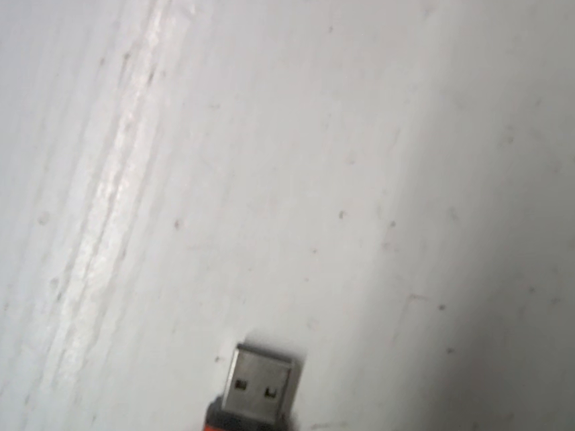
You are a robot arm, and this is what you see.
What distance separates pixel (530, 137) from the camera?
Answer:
about 9.2 centimetres
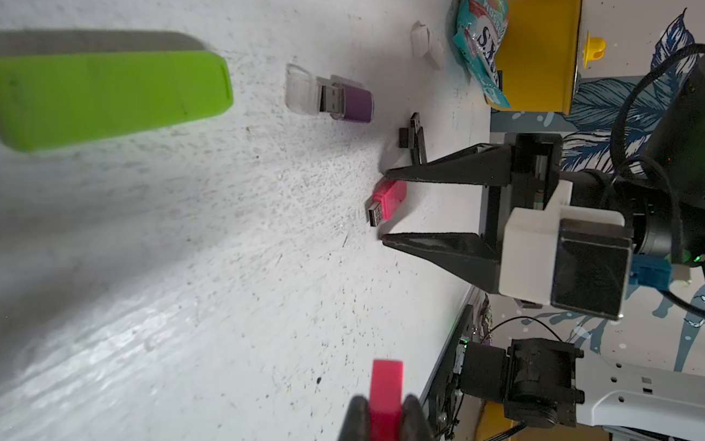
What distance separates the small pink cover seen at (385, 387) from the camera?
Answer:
about 9.6 centimetres
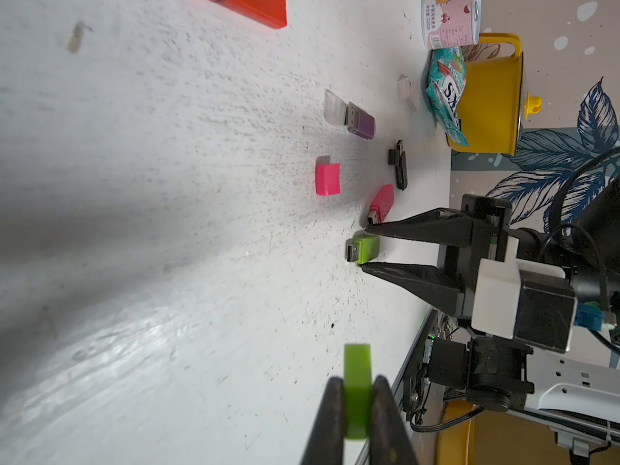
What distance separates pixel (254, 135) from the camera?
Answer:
about 14.7 centimetres
